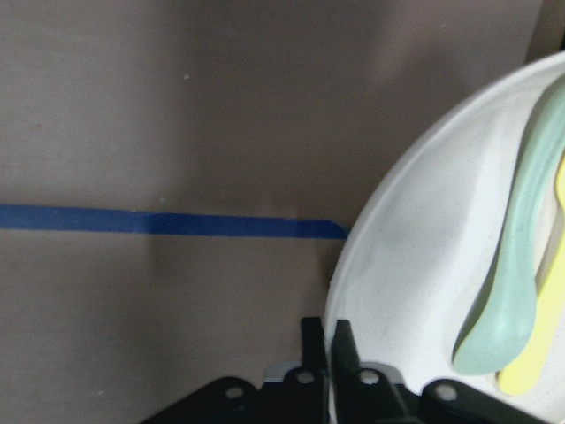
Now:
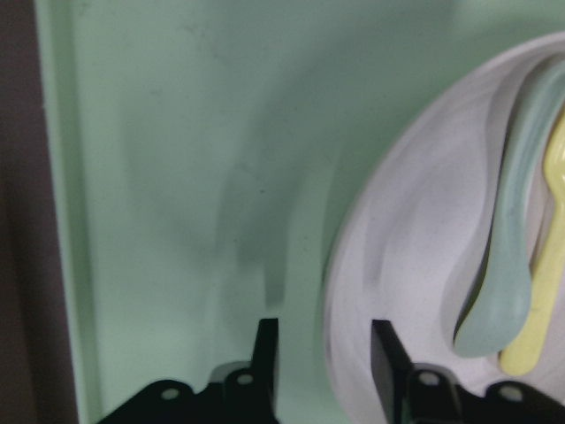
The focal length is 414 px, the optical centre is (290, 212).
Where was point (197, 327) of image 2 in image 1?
out of view
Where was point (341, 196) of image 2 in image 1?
out of view
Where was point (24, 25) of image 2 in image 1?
out of view
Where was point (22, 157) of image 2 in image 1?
out of view
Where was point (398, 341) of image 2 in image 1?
on the gripper
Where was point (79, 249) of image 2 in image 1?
out of view
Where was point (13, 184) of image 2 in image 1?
out of view
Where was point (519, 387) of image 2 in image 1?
on the gripper
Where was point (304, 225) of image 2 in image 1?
out of view
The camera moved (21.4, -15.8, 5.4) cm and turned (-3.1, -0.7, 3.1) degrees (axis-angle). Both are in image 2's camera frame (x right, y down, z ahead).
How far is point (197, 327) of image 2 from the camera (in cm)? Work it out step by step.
Same point in image 1: out of view, so can't triangulate
Depth by eye ≈ 17.5 cm
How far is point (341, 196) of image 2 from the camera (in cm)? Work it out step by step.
Same point in image 1: out of view, so can't triangulate
Depth by eye ≈ 17.7 cm
